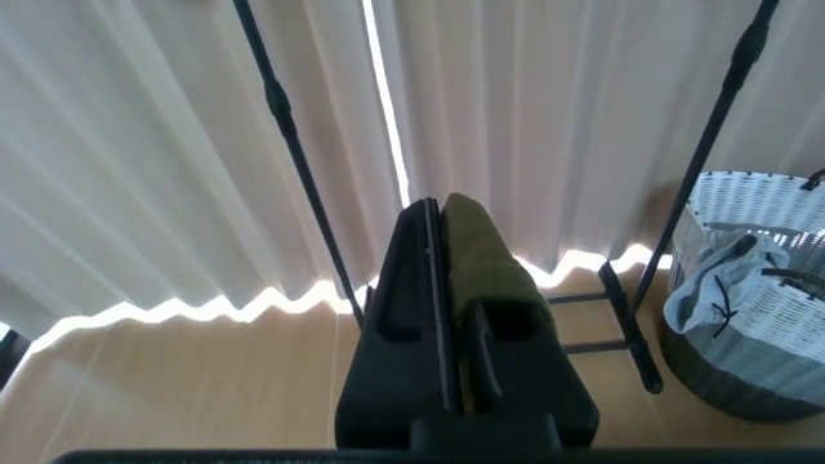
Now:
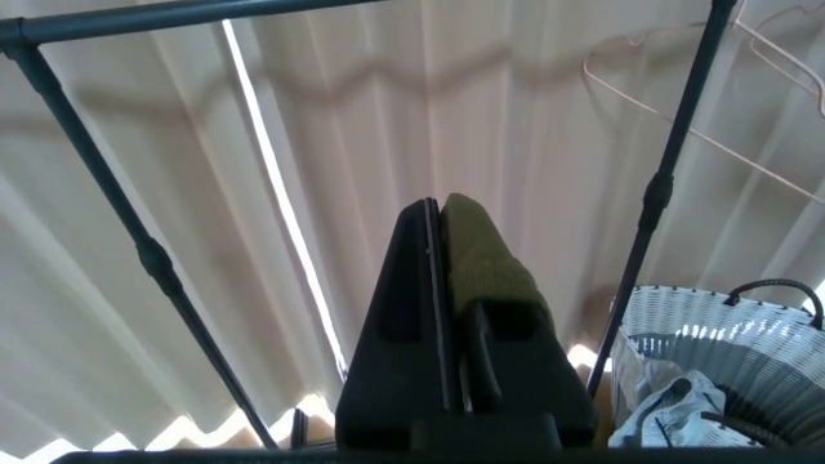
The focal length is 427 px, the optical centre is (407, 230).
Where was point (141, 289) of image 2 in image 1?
[248, 154]
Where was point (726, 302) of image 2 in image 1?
[803, 186]
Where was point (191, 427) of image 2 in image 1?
[278, 295]
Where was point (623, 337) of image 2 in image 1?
[689, 213]
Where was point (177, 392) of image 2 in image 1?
[271, 258]
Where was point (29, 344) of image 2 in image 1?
[158, 202]
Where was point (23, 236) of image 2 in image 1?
[159, 97]
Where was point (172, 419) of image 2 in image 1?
[262, 289]
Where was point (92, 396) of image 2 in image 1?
[202, 257]
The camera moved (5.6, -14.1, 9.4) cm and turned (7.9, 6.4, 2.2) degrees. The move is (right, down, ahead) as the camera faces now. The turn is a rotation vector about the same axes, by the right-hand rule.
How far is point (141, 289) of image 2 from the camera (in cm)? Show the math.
In image 1: (248, 154)
Lens distortion: small
Corrected for the turn = (248, 154) rotated by (-7.9, -6.4, -2.2) degrees = (192, 219)
Parallax in y = 219 - 289 = -70 px
Pixels from centre = 219 - 230 = -11 px
Depth = (focal length * move down - pixels from centre * move ahead) / parallax = (427 * (-14.1) - (-11) * 9.4) / (-70) = (-6020.7 - (-103.4)) / (-70) = -5917.3 / (-70) = 84.5 cm
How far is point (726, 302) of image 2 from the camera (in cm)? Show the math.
In image 1: (803, 186)
Lens distortion: small
Corrected for the turn = (803, 186) rotated by (-7.9, -6.4, -2.2) degrees = (720, 233)
Parallax in y = 233 - 302 = -69 px
Pixels from centre = 233 - 230 = 3 px
Depth = (focal length * move down - pixels from centre * move ahead) / parallax = (427 * (-14.1) - 3 * 9.4) / (-69) = (-6020.7 - 28.2) / (-69) = -6048.9 / (-69) = 87.7 cm
